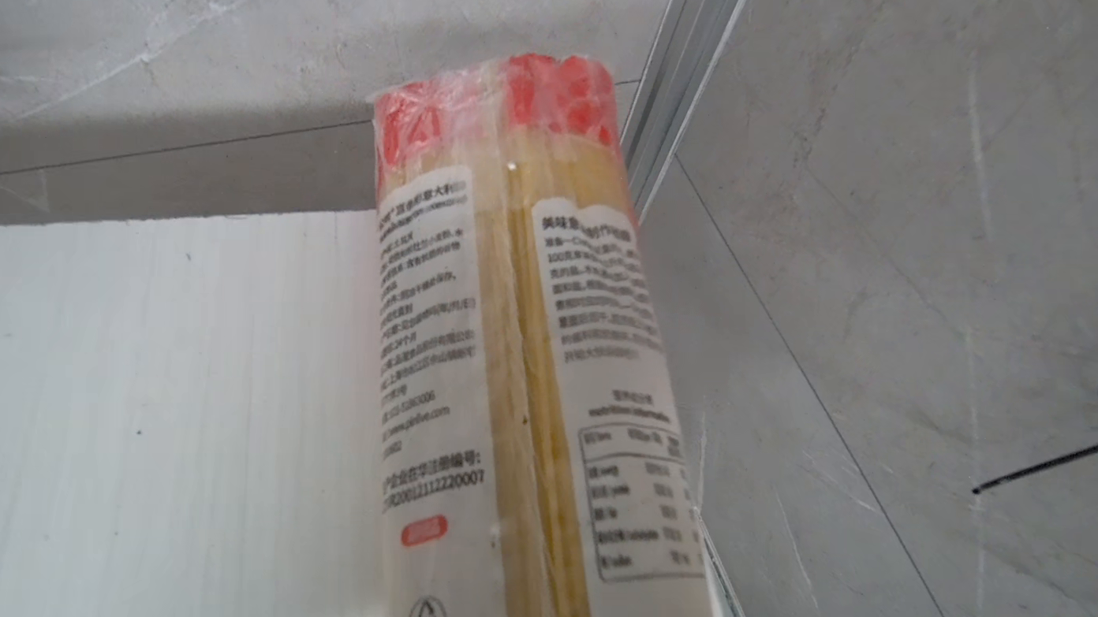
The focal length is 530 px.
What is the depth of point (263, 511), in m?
0.143
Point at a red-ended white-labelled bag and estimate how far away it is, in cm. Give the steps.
Pixel: (515, 389)
Opposite edges: (381, 476), (682, 444)
Apparent span = sqrt((682 - 381)^2 + (476 - 444)^2) = 303 px
Real span ≈ 7.1 cm
Distance = focal length * real span / apparent span = 530 * 7.1 / 303 = 12.4 cm
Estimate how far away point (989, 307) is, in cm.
26.2
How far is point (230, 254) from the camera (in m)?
0.174
